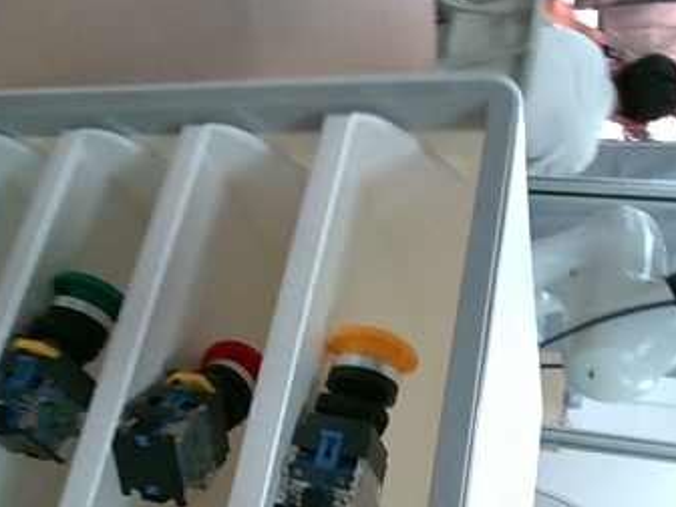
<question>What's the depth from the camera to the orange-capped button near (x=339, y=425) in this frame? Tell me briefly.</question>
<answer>Somewhere near 0.284 m.</answer>
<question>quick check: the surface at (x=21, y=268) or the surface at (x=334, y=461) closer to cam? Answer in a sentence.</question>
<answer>The surface at (x=334, y=461) is closest.</answer>
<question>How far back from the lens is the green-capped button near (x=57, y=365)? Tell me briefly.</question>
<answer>About 0.315 m.</answer>
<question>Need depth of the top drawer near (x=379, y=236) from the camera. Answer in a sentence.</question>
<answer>I'd estimate 0.352 m.</answer>
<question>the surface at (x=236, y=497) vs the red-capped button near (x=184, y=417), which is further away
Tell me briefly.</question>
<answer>Farther: the red-capped button near (x=184, y=417)</answer>
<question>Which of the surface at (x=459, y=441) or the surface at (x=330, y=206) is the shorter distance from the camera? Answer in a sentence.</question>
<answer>I'd say the surface at (x=459, y=441).</answer>
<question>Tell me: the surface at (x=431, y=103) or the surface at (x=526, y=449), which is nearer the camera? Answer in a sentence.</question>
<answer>The surface at (x=431, y=103) is in front.</answer>
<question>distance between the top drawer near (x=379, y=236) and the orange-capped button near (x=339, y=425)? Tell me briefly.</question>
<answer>Roughly 0.100 m in a straight line.</answer>
